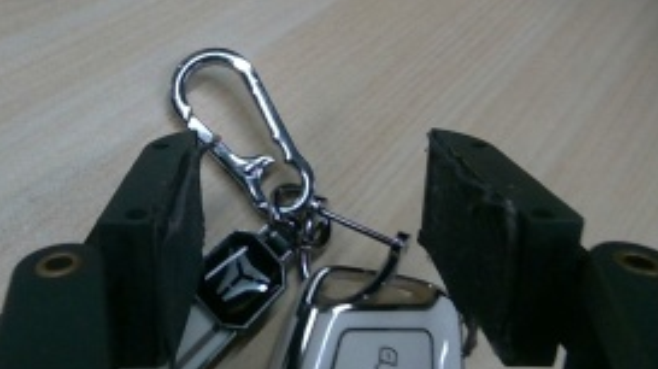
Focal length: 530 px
In this photo, which edge of the fob at (x=367, y=367) faces toward the silver carabiner at (x=244, y=167): right or left?
1. left
2. right
1
Which is nearer the left edge of the frame, the fob at (x=367, y=367) or the silver carabiner at (x=244, y=167)?
1. the silver carabiner
2. the fob
1
